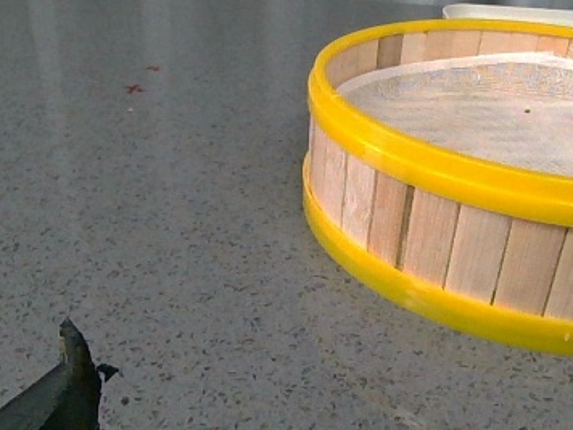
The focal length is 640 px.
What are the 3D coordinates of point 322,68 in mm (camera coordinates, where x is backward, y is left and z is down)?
(-295, -17, -66)

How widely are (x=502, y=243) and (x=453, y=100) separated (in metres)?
0.176

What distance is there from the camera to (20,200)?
31.5cm

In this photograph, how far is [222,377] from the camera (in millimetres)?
213

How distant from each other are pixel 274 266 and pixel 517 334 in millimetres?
100

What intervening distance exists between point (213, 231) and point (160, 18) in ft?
1.389

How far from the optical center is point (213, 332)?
9.17 inches

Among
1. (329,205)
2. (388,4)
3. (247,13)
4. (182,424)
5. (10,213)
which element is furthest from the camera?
(388,4)

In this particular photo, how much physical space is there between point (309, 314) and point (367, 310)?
23mm

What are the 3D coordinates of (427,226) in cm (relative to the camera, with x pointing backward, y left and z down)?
(-22.8, -5.0, 0.4)

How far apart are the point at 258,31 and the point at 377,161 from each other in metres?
0.424

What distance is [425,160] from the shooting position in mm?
219

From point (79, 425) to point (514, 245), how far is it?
164mm

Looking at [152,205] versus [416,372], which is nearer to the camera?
[416,372]

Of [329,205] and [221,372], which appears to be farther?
[329,205]

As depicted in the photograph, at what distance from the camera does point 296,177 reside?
0.345 metres

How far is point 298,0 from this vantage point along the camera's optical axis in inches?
29.25

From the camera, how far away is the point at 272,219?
0.997 feet

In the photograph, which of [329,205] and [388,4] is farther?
[388,4]

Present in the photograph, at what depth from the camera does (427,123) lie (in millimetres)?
342

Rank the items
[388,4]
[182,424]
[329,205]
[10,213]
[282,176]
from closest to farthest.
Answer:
1. [182,424]
2. [329,205]
3. [10,213]
4. [282,176]
5. [388,4]

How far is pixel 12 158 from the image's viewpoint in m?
0.354

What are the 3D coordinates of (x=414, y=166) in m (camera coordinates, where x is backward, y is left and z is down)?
(-0.221, -0.044, -0.017)
